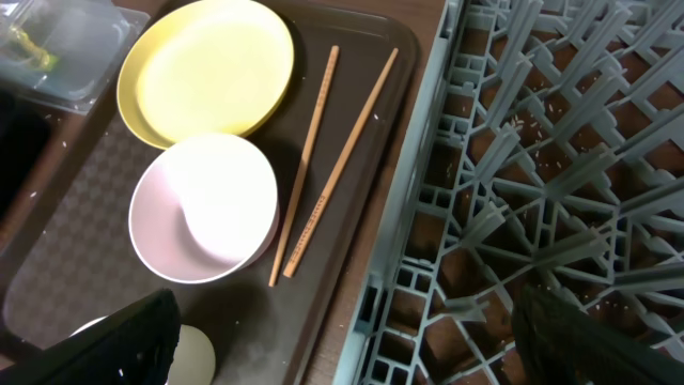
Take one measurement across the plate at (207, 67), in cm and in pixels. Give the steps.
True span ≈ 18.5 cm
Opposite edges: (118, 84), (293, 56)
Span in pixels = √((293 − 118)² + (84 − 56)²) = 177 px
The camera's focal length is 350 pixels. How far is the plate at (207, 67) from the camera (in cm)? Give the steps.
Depth = focal length × true span ÷ span in pixels = 350 × 18.5 ÷ 177 = 36.6 cm
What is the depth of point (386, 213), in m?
0.192
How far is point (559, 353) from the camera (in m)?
0.070
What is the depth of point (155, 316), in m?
0.084
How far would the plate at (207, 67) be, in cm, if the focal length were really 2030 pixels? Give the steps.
Depth = focal length × true span ÷ span in pixels = 2030 × 18.5 ÷ 177 = 212.2 cm
